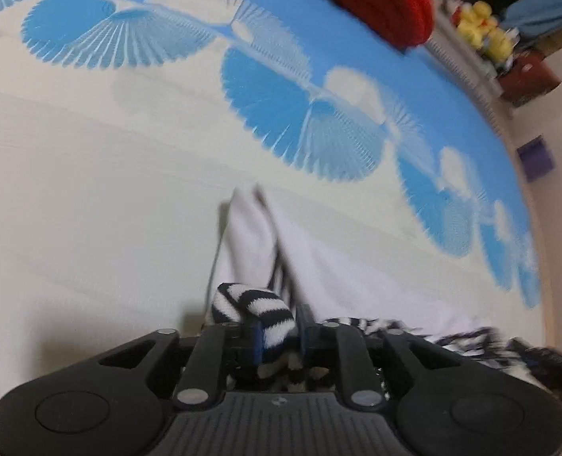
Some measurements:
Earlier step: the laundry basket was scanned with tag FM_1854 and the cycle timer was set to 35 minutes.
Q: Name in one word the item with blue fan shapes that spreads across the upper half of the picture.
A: Bedspread
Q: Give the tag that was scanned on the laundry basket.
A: Tag FM_1854
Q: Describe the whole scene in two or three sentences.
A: A black gripper at the bottom of the view is holding black-and-white patterned fabric, with a pale cloth lying just beyond it. They are over a cream bedspread decorated with blue fan shapes. A red object is at the top edge, and a blurry yellow object is in the top right.
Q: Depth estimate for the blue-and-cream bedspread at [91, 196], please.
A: 19.3 cm
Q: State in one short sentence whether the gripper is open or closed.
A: The gripper is nearly closed, with its fingers pinching some fabric.
